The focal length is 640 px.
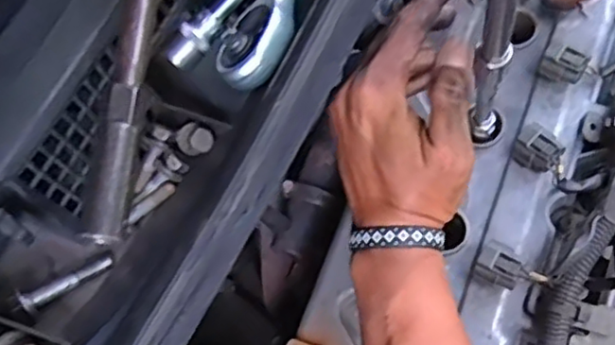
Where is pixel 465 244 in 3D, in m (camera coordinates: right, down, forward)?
(0.112, 0.051, 0.436)

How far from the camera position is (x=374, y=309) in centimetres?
33.7

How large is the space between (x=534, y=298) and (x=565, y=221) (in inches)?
3.22

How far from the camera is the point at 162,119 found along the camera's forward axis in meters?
0.29

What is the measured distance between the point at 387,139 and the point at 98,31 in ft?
0.48

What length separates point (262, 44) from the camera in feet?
0.87

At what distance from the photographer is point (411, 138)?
1.079ft

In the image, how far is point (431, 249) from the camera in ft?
1.12

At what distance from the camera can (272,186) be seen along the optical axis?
0.25 m

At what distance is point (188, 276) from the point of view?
23.0 cm

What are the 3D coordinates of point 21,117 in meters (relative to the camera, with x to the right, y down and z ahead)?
(-0.091, -0.016, 0.228)

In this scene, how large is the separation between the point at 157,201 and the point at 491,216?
24.6 cm

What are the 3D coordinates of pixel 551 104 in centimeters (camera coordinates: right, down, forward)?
(17.8, -4.9, 45.5)

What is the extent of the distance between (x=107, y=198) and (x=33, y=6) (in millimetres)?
76

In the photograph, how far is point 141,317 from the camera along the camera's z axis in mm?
218

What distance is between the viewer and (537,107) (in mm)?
454
